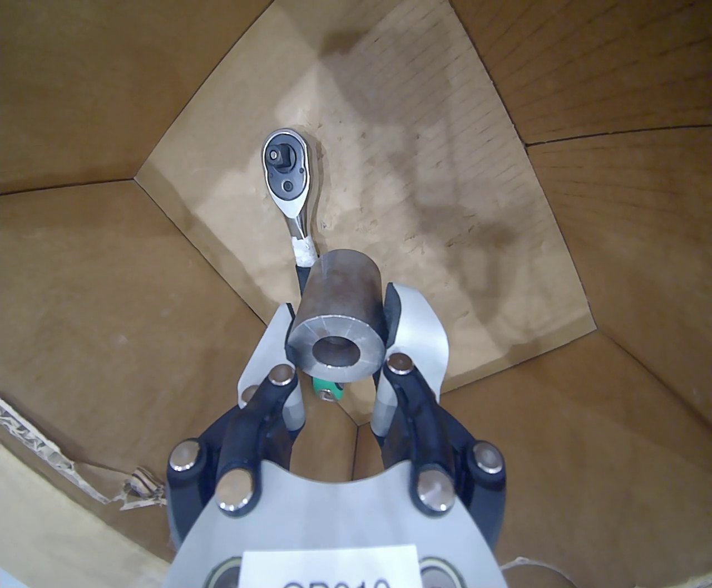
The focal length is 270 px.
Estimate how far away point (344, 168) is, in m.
0.17
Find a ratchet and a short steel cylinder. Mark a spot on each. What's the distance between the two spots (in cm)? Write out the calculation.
Ratchet: at (286, 172), depth ≈ 15.4 cm
Short steel cylinder: at (341, 279), depth ≈ 11.1 cm
Gap in the image plane ≈ 7.1 cm
Depth gap = 15.4 - 11.1 = 4.3 cm
Distance = sqrt(gap in the image plane^2 + depth gap^2) = sqrt(7.1^2 + 4.3^2) = 8.3 cm
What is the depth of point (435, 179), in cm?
16.4
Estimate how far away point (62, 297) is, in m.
0.12
